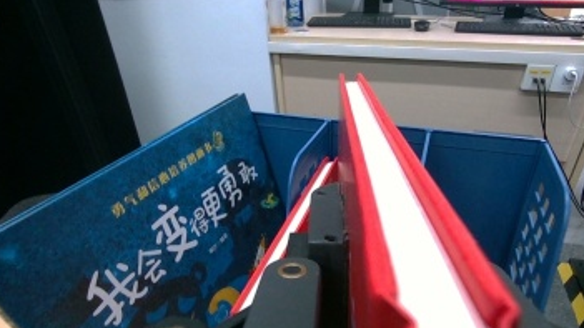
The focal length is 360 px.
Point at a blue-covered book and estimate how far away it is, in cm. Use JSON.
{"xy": [133, 252], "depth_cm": 21.3}
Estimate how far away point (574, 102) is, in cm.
122.7
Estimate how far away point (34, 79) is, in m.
1.334
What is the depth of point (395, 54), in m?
1.282
